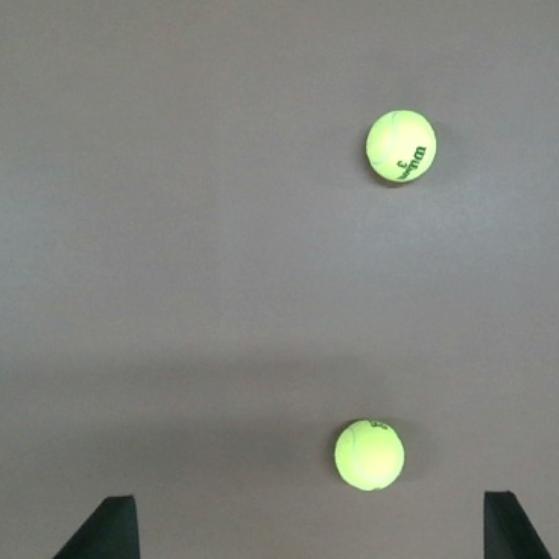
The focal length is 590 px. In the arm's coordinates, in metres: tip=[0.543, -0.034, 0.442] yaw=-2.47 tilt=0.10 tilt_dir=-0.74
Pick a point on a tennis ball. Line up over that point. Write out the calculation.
Tennis ball: at (368, 453)
Going straight down, the gripper lands at: (343, 340)
Offset right in the image ≈ 0.024 m
Offset up in the image ≈ -0.101 m
Image right, in the arm's axes = (cos(yaw), sin(yaw)) = (cos(-2.47), sin(-2.47)) = (-0.783, -0.622)
Image up, in the arm's axes = (-sin(yaw), cos(yaw)) = (0.622, -0.783)
Move = offset right × image right + offset up × image up = 0.024 × (-0.783, -0.622) + (-0.101) × (0.622, -0.783) = (-0.082, 0.064) m
Target = tip + move = (0.543, -0.034) + (-0.082, 0.064) = (0.461, 0.030) m
Length of the move = √((-0.082)² + 0.064²) = 0.104 m
Lined up to begin with (within 0.02 m)? 0.104 ≥ 0.02, so no
